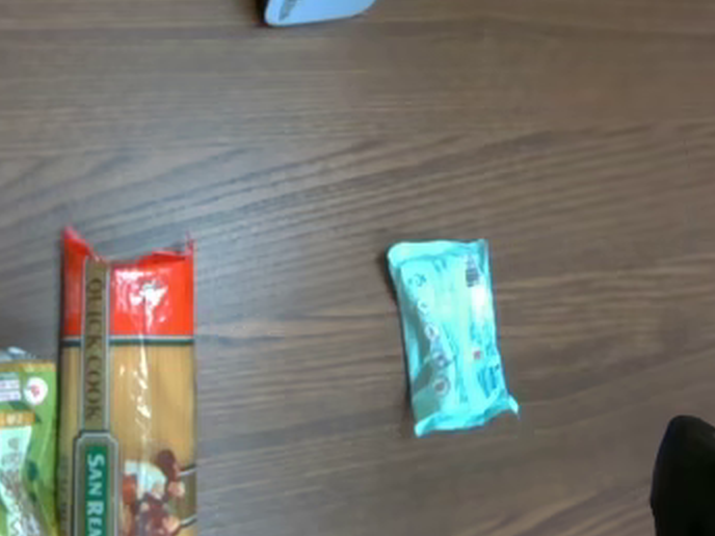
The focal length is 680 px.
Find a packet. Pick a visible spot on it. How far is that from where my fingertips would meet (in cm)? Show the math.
Where the fingertips would meet: pixel (281, 454), depth ≈ 9.5 cm
Packet: pixel (439, 269), depth ≈ 48.7 cm
Ahead = object depth - fingertip depth = 48.7 - 9.5 = 39.2 cm
Right of the fingertips ≈ 11.0 cm
Down from the fingertips ≈ 0.4 cm
Straight-line distance = √(ahead² + right² + down²) = √(39.2² + 11.0² + 0.4²) = 40.7 cm
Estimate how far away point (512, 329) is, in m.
0.511
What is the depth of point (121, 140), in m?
0.452
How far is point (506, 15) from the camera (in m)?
0.570
